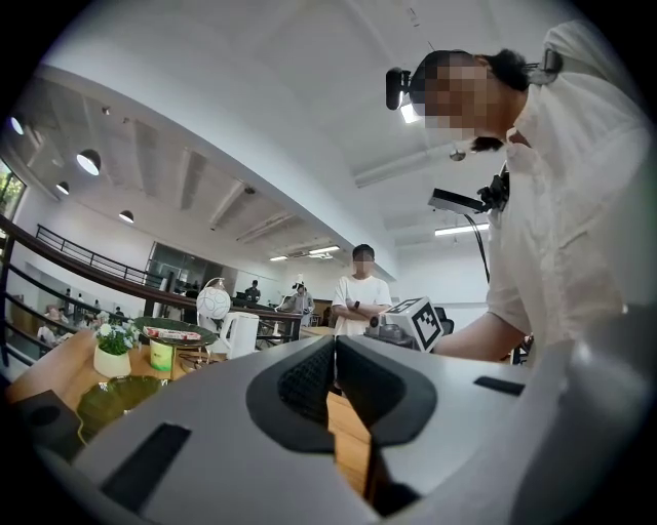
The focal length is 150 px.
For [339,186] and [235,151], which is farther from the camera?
[339,186]

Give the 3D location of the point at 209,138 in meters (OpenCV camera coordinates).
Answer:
(-0.986, -1.005, 0.878)

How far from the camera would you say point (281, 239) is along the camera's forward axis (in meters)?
5.27

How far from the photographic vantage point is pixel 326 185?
6.940ft

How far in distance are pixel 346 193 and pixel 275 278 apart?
14.319 feet

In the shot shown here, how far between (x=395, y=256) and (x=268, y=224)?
382.7 cm

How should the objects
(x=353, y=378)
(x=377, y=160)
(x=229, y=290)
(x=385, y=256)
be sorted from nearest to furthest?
1. (x=353, y=378)
2. (x=377, y=160)
3. (x=385, y=256)
4. (x=229, y=290)

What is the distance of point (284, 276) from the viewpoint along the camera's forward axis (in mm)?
5781

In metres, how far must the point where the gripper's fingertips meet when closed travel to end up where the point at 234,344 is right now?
0.81

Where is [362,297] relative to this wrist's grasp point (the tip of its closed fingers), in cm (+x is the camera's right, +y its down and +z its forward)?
(24.9, 23.8, 108.6)

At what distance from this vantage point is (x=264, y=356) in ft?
0.23

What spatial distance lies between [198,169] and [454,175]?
519.8cm

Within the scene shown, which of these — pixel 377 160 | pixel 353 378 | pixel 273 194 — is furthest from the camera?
pixel 377 160

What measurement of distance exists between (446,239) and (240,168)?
471.8 centimetres

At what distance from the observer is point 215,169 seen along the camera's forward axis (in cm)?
263.3

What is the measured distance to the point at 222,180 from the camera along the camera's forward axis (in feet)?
9.68

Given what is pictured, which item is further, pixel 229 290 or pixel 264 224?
pixel 229 290

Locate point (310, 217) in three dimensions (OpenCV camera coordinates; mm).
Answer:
(-247, -541, 1883)

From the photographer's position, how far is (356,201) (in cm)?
275.1

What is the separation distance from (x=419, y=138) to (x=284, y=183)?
6.966 feet

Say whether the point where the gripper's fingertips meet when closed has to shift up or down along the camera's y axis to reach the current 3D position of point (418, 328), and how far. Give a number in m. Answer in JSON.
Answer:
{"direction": "down", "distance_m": 0.035}

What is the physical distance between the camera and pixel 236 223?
179.62 inches

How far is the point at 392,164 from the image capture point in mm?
2210

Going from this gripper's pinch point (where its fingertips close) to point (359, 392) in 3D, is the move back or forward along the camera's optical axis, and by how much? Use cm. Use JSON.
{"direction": "back", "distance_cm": 3.1}

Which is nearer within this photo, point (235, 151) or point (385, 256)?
point (235, 151)

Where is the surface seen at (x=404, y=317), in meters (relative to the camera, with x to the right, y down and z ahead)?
(0.097, 0.074, 0.185)

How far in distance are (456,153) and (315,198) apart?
1.81m
